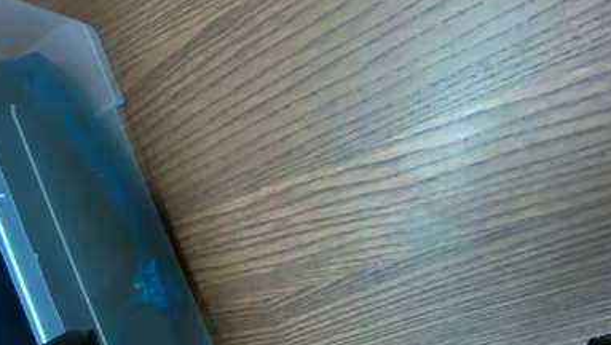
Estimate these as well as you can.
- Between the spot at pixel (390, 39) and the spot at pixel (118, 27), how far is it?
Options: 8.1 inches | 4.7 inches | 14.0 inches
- 8.1 inches
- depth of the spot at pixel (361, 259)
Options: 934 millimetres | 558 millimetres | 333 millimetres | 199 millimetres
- 333 millimetres
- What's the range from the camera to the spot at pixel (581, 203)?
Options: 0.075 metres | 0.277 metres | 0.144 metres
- 0.277 metres
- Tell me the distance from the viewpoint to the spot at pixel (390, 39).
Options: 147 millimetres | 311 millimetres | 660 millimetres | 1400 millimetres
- 311 millimetres
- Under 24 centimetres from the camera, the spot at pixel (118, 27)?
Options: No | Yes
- No
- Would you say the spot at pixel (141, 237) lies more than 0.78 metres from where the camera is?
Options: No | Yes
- No
